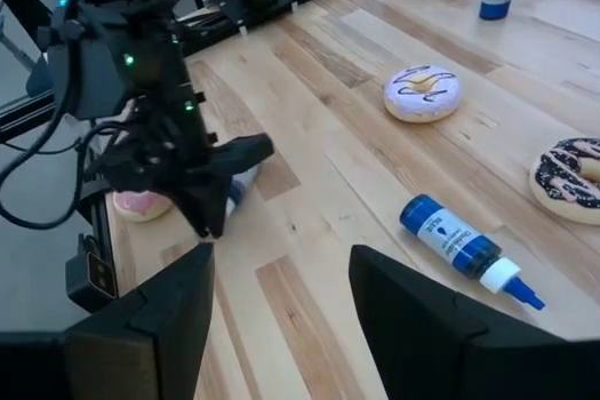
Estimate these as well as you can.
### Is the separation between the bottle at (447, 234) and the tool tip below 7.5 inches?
no

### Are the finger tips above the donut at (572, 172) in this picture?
no

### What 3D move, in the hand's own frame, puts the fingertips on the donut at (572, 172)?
10.4 inches right, 1.3 inches down, 8.0 inches forward

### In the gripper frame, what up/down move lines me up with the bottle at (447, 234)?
3.2 inches down

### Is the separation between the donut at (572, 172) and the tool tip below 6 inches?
no

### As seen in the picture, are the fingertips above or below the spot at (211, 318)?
above

